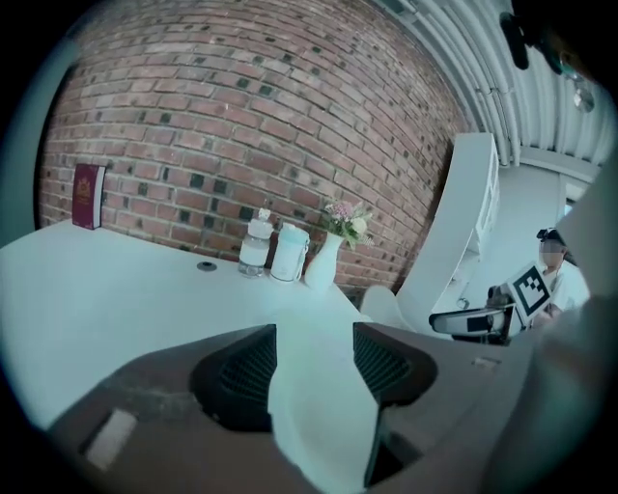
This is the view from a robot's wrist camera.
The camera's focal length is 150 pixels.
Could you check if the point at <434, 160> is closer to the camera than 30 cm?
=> nope
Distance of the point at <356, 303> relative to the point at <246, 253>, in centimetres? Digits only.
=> 69.8
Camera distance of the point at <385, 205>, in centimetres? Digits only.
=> 62.7
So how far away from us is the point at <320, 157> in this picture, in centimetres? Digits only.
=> 45.2
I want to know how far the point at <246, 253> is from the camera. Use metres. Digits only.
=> 0.379
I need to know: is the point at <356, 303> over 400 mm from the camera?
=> yep
